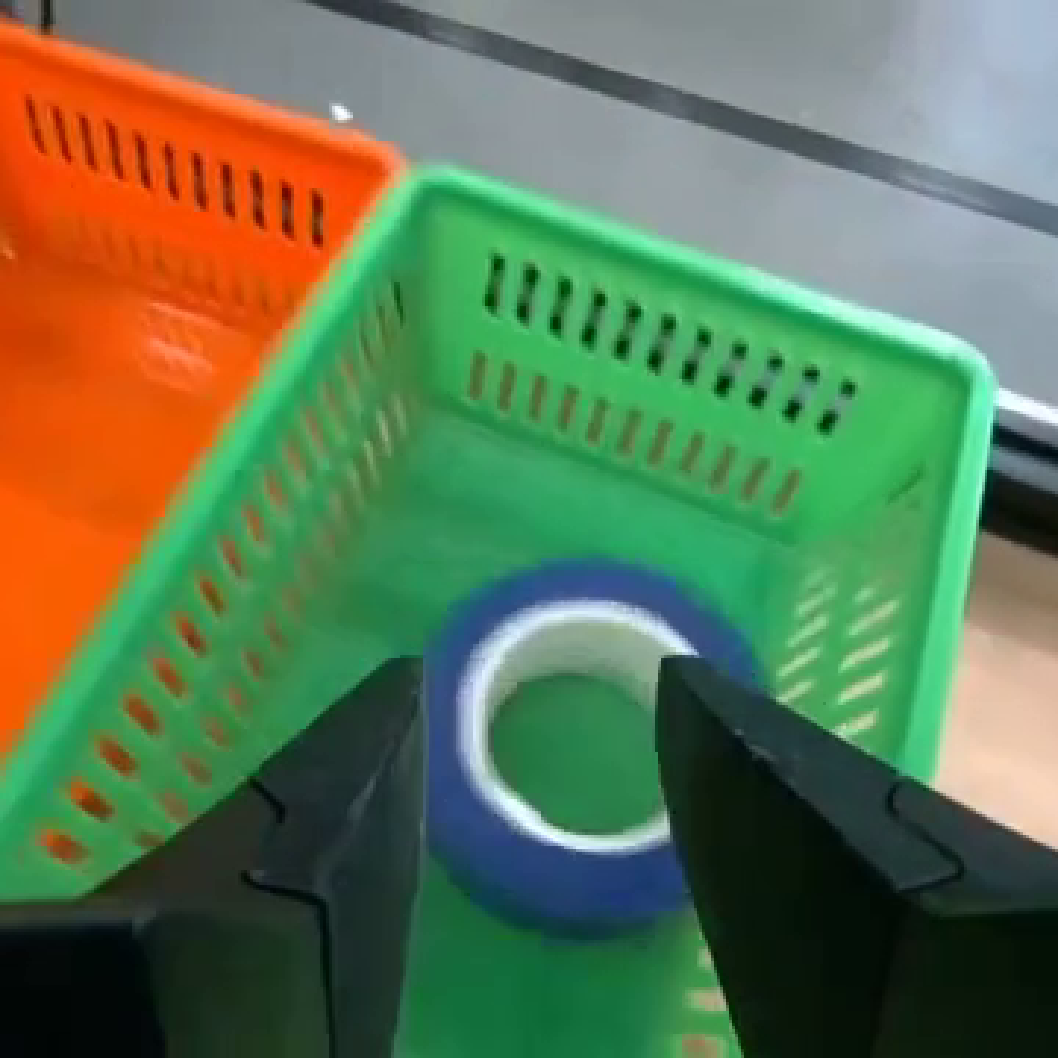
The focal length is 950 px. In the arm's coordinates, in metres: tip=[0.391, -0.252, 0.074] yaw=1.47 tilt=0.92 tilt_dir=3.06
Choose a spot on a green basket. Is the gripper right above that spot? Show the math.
Green basket: at (844, 398)
Spot straight below the gripper: (539, 818)
Error right in the image ≈ 0.056 m
Error up in the image ≈ 0.069 m
Image right, in the arm's axes = (cos(yaw), sin(yaw)) = (cos(1.47), sin(1.47)) = (0.101, 0.995)
Image up, in the arm's axes = (-sin(yaw), cos(yaw)) = (-0.995, 0.101)
Move = error right · image right + error up · image up = 0.056 · (0.101, 0.995) + 0.069 · (-0.995, 0.101) = (-0.063, 0.063) m
Target = tip + move = (0.391, -0.252) + (-0.063, 0.063) = (0.328, -0.189) m
Distance to move = √((-0.063)² + 0.063²) = 0.089 m
Lined up (within 0.02 m)? 0.089 ≥ 0.02, so no
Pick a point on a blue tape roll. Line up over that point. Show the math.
Blue tape roll: at (571, 733)
Spot straight below the gripper: (539, 818)
Error right in the image ≈ 0.008 m
Error up in the image ≈ 0.022 m
Image right, in the arm's axes = (cos(yaw), sin(yaw)) = (cos(1.47), sin(1.47)) = (0.101, 0.995)
Image up, in the arm's axes = (-sin(yaw), cos(yaw)) = (-0.995, 0.101)
Move = error right · image right + error up · image up = 0.008 · (0.101, 0.995) + 0.022 · (-0.995, 0.101) = (-0.021, 0.010) m
Target = tip + move = (0.391, -0.252) + (-0.021, 0.010) = (0.370, -0.242) m
Distance to move = √((-0.021)² + 0.010²) = 0.023 m
Already lined up (within 0.02 m)? 0.023 ≥ 0.02, so no
